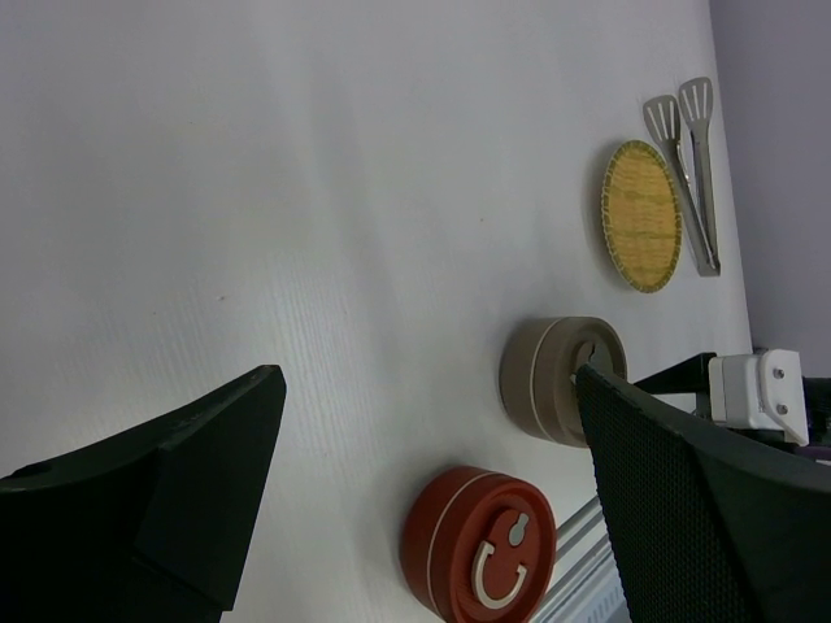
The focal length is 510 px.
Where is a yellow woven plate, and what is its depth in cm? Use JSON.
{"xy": [642, 214], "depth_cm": 61.1}
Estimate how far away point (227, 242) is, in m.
0.311
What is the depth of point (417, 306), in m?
0.402
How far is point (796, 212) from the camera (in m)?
0.796
